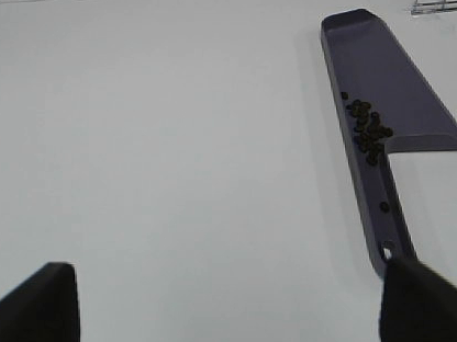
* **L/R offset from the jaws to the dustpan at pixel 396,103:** 6.3 in right.
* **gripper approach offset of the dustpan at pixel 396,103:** 14.9 in.
